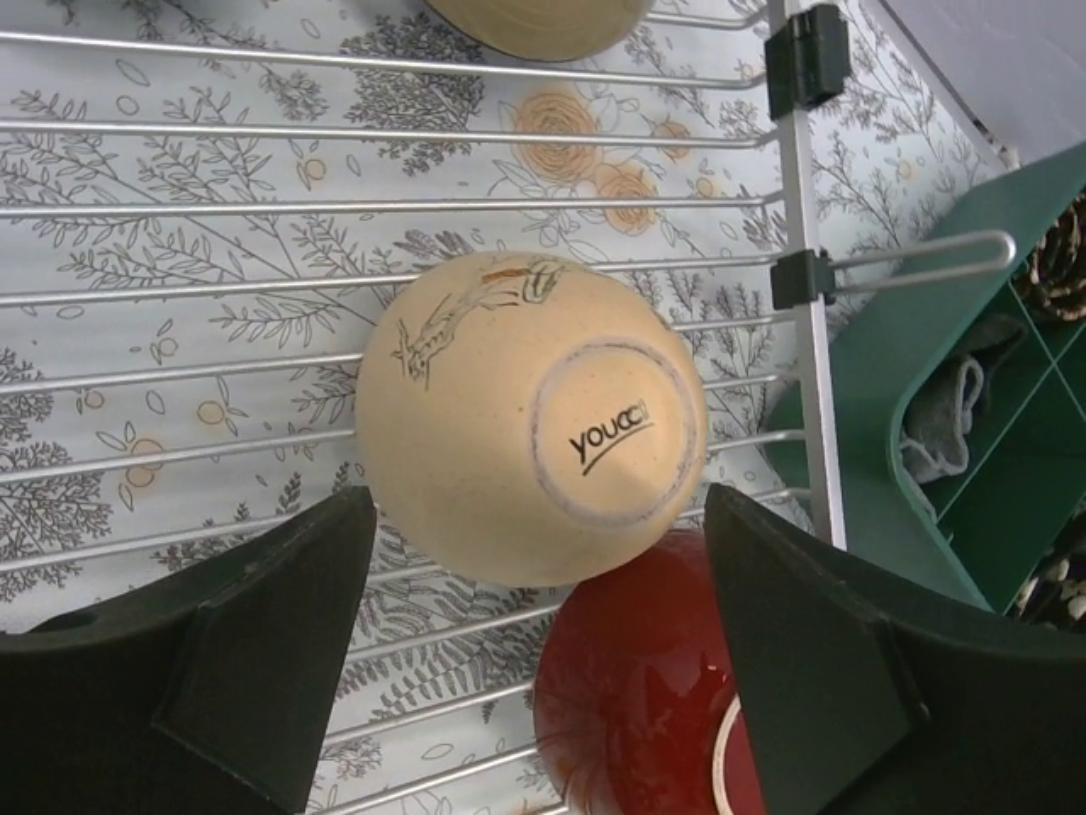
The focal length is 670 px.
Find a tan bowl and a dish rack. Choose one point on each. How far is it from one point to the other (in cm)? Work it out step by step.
Tan bowl: at (533, 403), depth ≈ 16.3 cm
Dish rack: at (801, 272), depth ≈ 24.5 cm
Difference in the image plane ≈ 11.0 cm
Depth difference = 24.5 - 16.3 = 8.2 cm
Distance = √(difference in the image plane² + depth difference²) = √(11.0² + 8.2²) = 13.7 cm
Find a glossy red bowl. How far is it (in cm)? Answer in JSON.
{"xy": [638, 717], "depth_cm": 19.3}
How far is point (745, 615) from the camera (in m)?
0.12
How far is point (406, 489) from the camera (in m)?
0.18
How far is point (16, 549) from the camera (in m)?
0.21
